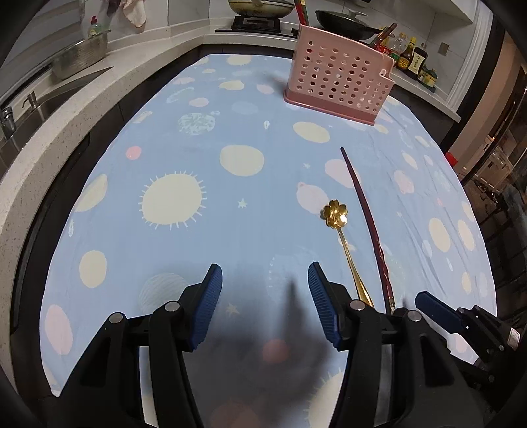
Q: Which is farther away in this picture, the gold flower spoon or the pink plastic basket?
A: My answer is the pink plastic basket.
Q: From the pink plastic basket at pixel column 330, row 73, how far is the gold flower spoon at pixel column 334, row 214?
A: The distance is about 241 millimeters.
